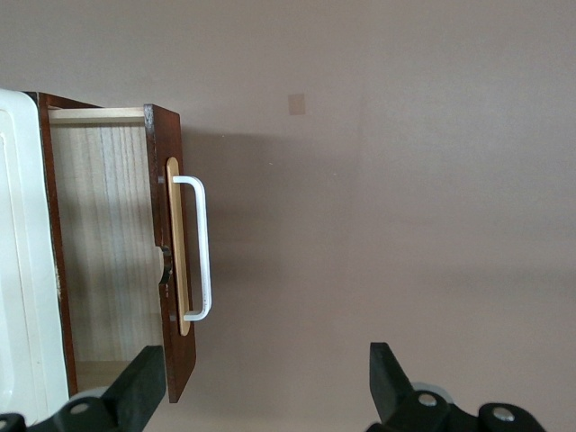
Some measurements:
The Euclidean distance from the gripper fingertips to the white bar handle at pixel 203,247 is 25.3 centimetres.
